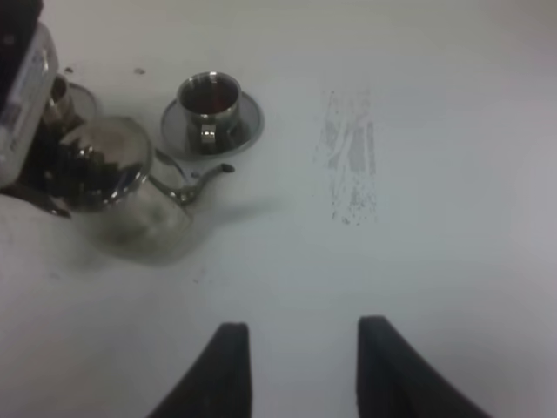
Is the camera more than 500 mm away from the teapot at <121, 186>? no
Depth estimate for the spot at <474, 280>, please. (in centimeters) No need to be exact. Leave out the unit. 40
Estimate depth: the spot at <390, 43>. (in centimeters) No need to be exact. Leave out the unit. 58
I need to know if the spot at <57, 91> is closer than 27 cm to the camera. no
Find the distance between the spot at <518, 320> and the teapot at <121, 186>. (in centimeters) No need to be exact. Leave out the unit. 29
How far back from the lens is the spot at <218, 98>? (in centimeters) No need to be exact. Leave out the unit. 49
